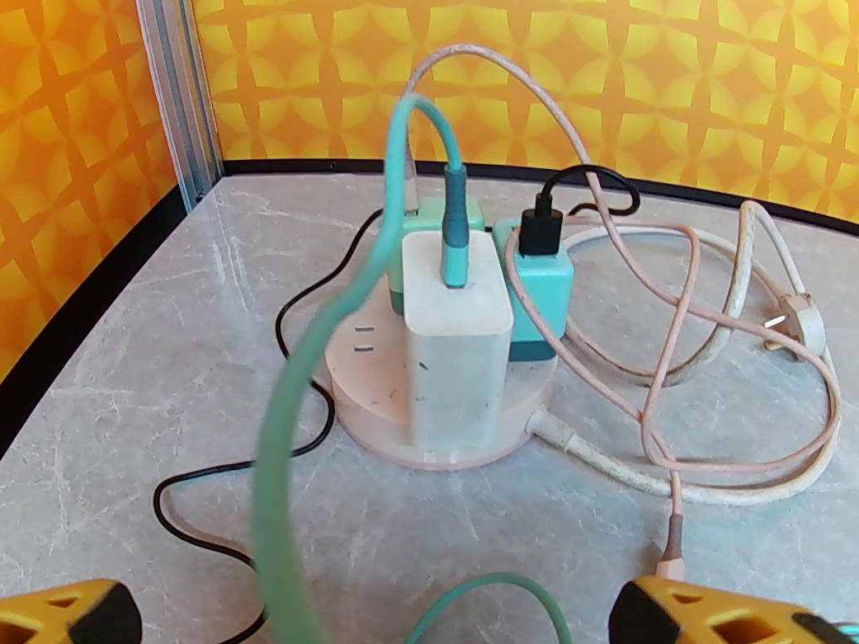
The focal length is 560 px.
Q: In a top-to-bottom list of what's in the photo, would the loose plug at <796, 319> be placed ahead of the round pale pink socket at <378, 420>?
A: yes
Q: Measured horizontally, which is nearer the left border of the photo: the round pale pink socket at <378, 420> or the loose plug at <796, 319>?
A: the round pale pink socket
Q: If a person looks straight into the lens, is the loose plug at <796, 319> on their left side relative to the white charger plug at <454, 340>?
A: yes
